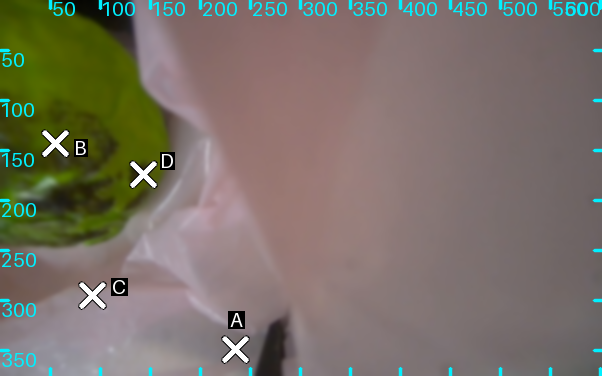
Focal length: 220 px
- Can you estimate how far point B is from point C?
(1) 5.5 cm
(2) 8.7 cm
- 1
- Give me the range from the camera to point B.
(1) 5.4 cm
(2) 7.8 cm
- 1
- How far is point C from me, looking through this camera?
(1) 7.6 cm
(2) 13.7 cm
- 1
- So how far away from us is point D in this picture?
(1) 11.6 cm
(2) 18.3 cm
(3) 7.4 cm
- 3
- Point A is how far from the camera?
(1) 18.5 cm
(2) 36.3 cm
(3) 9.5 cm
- 3
